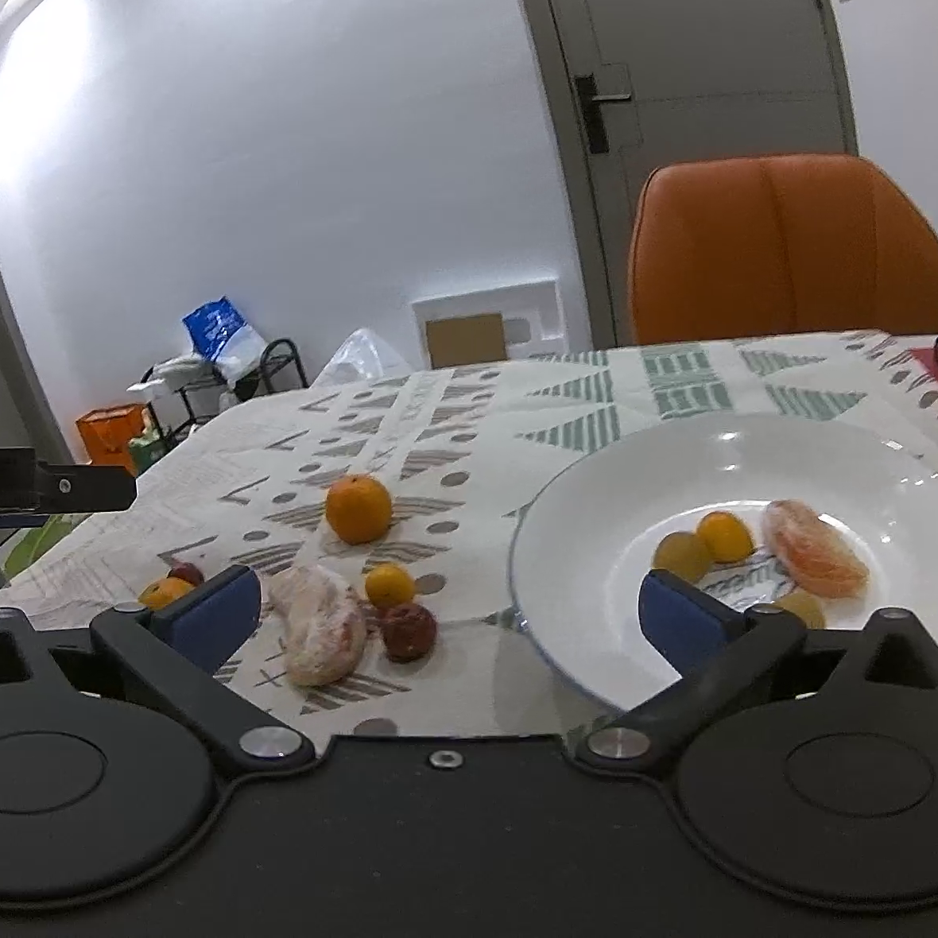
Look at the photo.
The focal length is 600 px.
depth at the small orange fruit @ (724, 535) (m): 0.242
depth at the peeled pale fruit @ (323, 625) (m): 0.264
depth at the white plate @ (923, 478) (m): 0.210
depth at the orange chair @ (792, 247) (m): 0.676
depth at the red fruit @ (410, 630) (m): 0.251
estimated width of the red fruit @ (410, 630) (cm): 2.6
